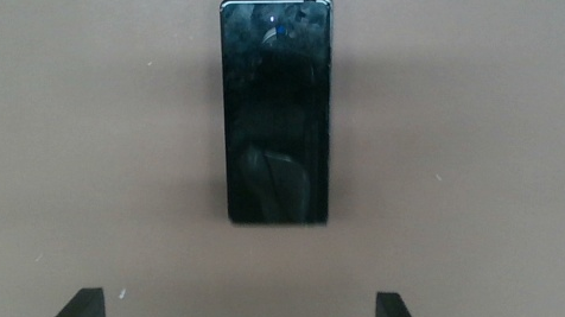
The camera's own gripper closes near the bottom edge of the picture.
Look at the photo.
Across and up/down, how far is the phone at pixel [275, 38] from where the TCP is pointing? right 0.013 m, up 0.105 m
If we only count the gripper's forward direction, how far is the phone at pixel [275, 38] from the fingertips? 0.142 m
